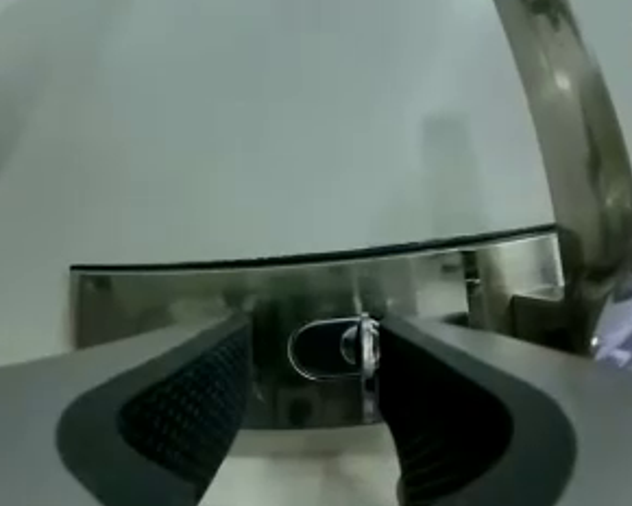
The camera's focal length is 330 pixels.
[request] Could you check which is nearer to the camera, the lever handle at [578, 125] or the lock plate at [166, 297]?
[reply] the lever handle
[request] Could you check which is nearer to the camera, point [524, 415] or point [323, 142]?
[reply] point [524, 415]
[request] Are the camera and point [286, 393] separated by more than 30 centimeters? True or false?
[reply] false
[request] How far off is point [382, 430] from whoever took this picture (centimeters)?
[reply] 13.7 centimeters
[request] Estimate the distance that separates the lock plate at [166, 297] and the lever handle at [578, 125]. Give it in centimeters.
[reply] 17.0 centimeters
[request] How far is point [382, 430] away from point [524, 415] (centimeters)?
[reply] 8.7 centimeters
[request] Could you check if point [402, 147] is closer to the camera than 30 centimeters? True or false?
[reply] true
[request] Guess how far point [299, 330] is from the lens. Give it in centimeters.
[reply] 14.7 centimeters
